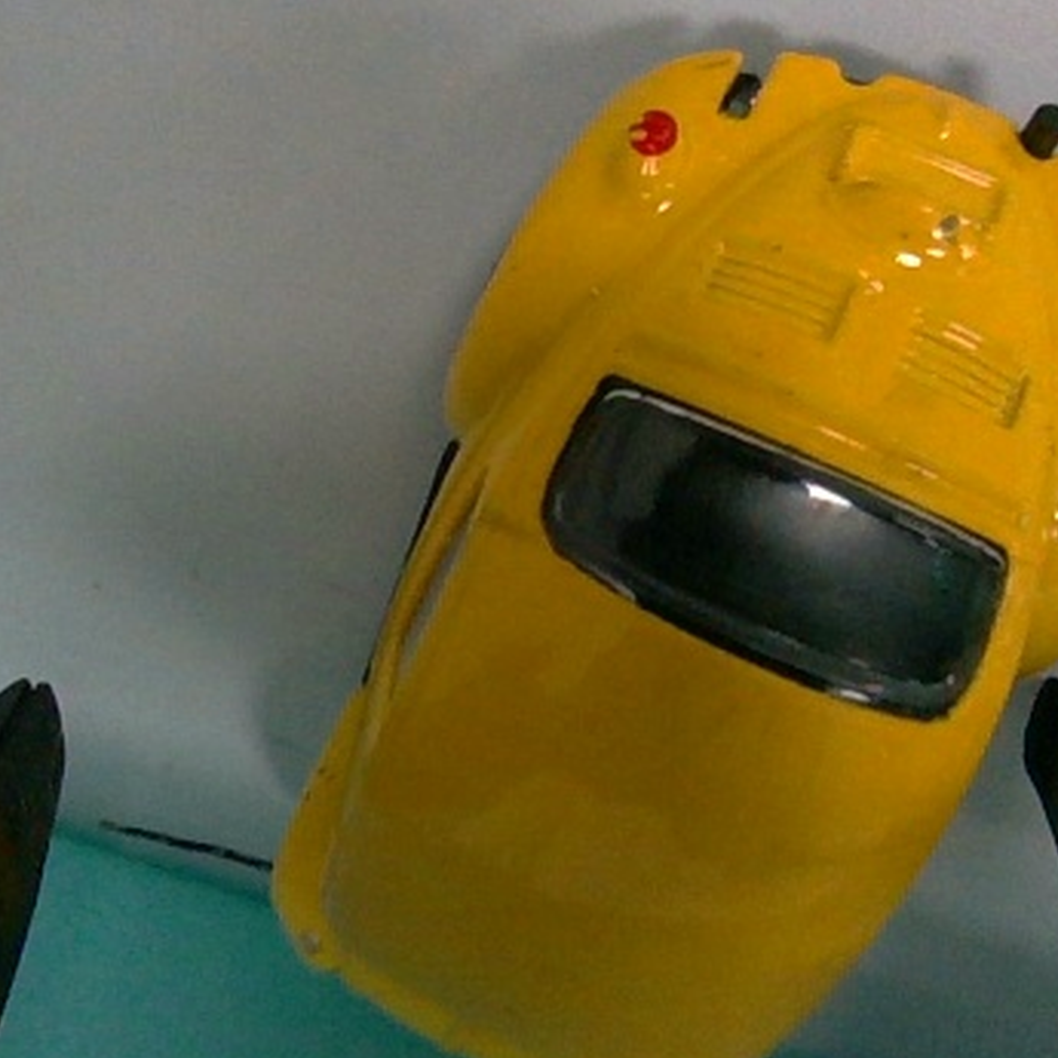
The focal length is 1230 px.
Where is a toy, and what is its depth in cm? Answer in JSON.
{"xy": [817, 397], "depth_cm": 7.1}
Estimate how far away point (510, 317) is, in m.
0.084
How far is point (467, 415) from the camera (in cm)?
8.9
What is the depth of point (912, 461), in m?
0.070
